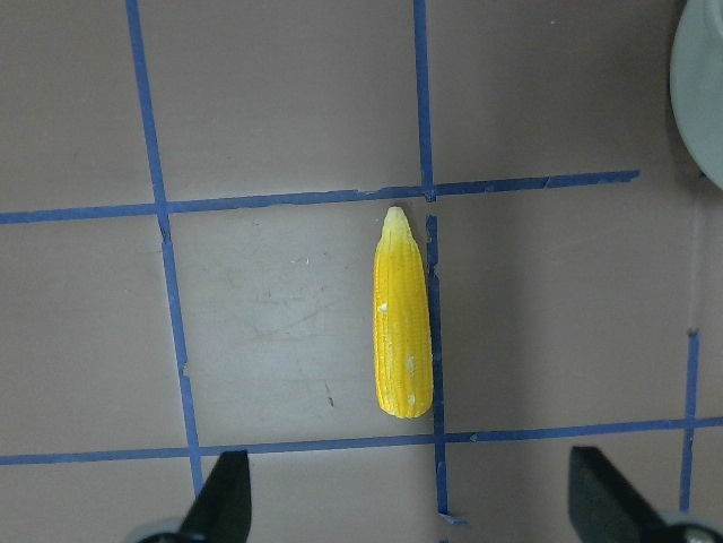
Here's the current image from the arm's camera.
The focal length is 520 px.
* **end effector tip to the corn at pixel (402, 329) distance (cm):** 28
